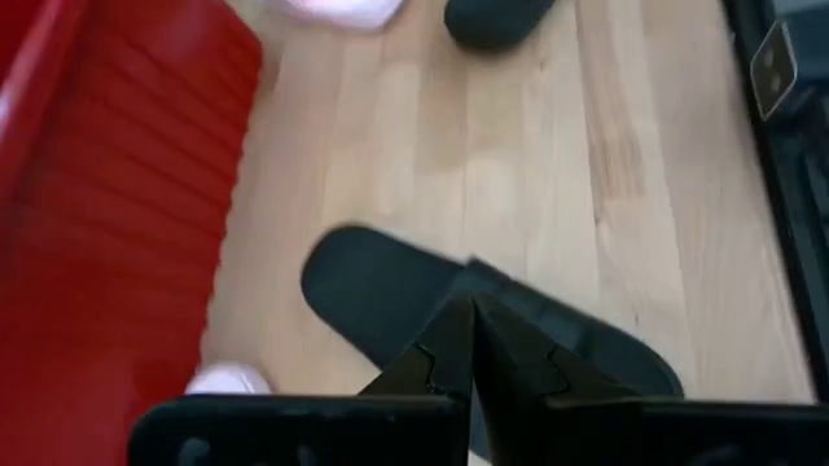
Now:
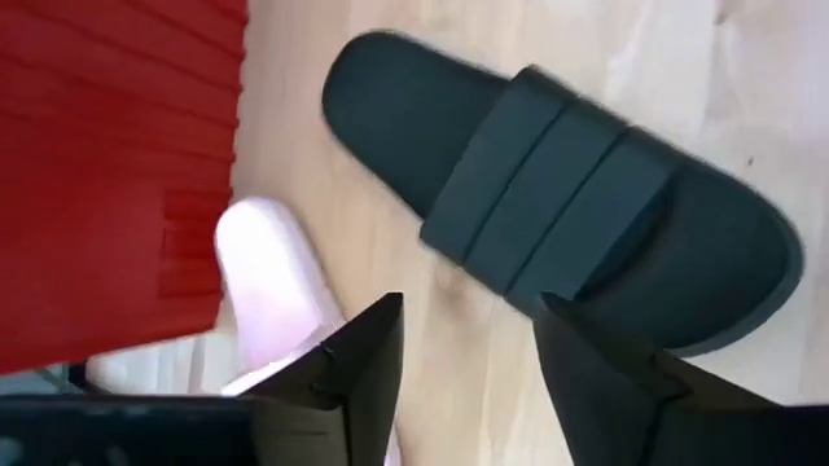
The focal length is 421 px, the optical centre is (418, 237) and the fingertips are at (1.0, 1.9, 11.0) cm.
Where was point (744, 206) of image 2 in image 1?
[636, 352]
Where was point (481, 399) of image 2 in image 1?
out of view
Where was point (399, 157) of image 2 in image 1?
[370, 324]
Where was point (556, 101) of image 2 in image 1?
[496, 283]
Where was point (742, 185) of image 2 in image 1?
[633, 337]
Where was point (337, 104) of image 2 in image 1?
[315, 281]
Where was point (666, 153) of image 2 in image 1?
[577, 317]
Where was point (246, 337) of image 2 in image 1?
out of view
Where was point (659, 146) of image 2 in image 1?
[571, 313]
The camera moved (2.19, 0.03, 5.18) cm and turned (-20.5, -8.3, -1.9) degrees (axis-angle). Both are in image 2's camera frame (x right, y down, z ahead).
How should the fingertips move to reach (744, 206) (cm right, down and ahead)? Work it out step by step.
Same point in image 1: (636, 352)
Lens distortion: small
Without the rotation = (636, 352) rotated by (20.5, 8.3, 1.9) degrees = (709, 210)
Disparity in x = 709 - 744 = -35 px
Pixels from centre = 709 - 418 = 291 px
Depth = (focal length * move right - pixels from centre * move ahead) / disparity = (421 * 2.19 - 291 * 5.18) / (-35) = (921.99 - 1507.38) / (-35) = -585.39 / (-35) = 16.7 cm
Right of the camera ≈ 13.1 cm
Down from the camera ≈ -1.3 cm
Offset = (right, down, depth) - fingertips = (13.1, -1.3, 16.7) - (1.0, 1.9, 11.0) = (12.1, -3.2, 5.7) cm
Between the fingers? no
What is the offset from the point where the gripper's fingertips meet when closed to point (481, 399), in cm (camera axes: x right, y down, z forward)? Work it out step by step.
Same point in image 1: out of view, so can't triangulate
Estimated depth ≈ 25.1 cm
Right of the camera = (x - centre x) * depth / focal length = (481 - 418) * 25.1 / 421 = 3.8 cm
Down from the camera = (y - centre y) * depth / focal length = (399 - 237) * 25.1 / 421 = 9.7 cm
Offset = (right, down, depth) - fingertips = (3.8, 9.7, 25.1) - (1.0, 1.9, 11.0) = (2.8, 7.8, 14.1) cm
Between the fingers? no
